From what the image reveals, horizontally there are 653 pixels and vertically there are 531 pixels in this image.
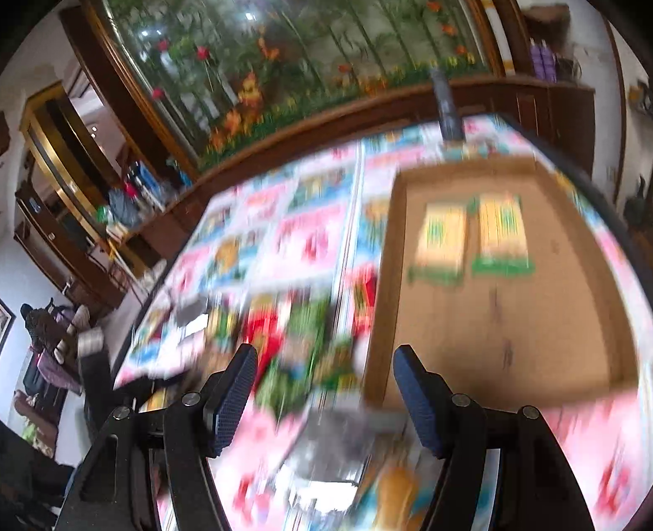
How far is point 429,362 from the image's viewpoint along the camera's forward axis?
17.6cm

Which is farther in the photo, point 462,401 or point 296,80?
point 296,80

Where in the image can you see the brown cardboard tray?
[596,285]

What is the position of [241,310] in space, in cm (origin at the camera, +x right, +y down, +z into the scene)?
(-10.9, 5.7, 31.3)

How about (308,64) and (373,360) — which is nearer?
(373,360)

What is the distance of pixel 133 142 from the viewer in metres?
1.127

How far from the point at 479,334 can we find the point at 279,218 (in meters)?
0.368

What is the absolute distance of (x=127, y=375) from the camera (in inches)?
13.17

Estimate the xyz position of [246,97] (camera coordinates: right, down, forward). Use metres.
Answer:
(-0.404, -0.863, 1.061)

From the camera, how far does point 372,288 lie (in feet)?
0.820

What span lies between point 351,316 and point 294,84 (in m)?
1.276

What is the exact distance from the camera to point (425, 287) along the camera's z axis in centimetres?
22.3

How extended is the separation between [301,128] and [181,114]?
0.770 m

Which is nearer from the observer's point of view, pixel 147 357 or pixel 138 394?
pixel 138 394

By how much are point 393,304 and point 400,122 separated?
3.858 feet

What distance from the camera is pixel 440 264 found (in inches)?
8.24

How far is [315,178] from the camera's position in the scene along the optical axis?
0.504 m

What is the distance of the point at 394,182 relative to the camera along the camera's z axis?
0.306m
